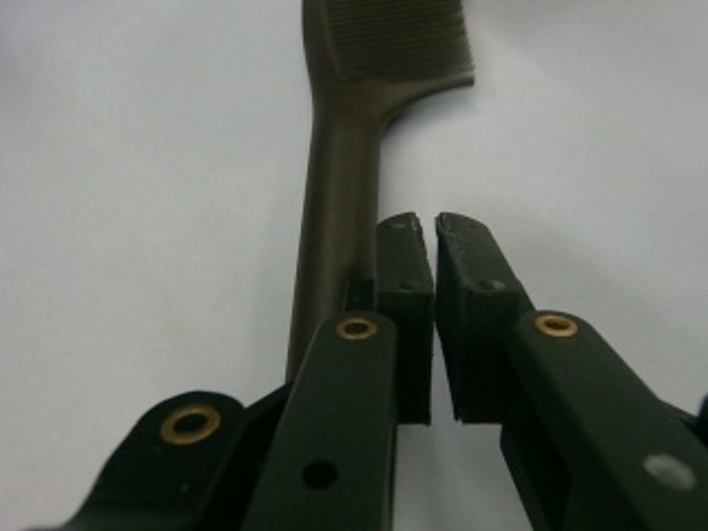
Of point x=209, y=65 and point x=259, y=246, the more remote from the camera is point x=209, y=65.
Point x=571, y=63 lies at roughly 0.13 m from the camera.
Of point x=25, y=220 and point x=346, y=178, the camera is closer to point x=346, y=178.
Measured from the camera, point x=693, y=142 is 0.11 m away.
